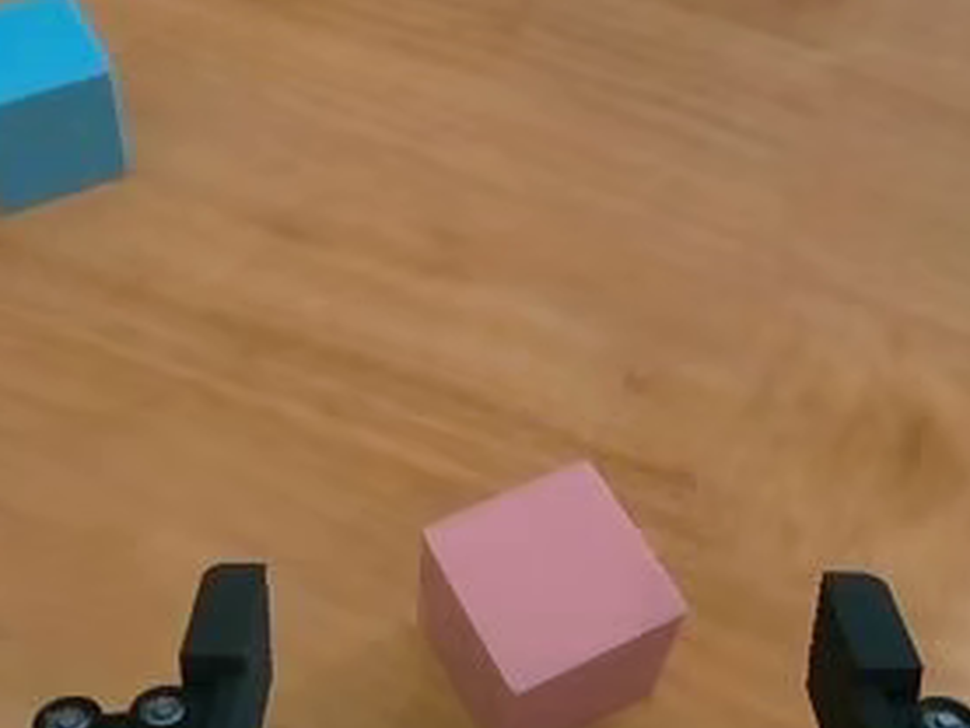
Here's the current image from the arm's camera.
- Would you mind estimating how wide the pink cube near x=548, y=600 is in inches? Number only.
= 1.5
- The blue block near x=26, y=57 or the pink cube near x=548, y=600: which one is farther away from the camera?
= blue block
